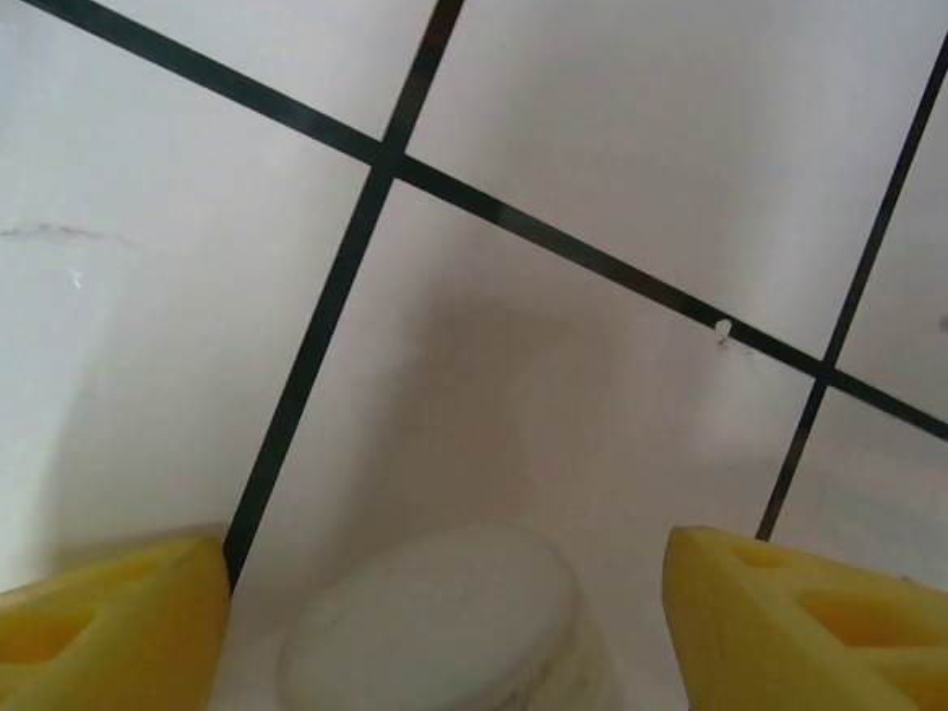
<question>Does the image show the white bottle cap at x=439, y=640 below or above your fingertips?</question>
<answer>below</answer>
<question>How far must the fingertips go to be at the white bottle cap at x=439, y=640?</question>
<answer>2.3 cm</answer>
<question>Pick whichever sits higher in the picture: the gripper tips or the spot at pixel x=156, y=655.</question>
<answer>the gripper tips</answer>
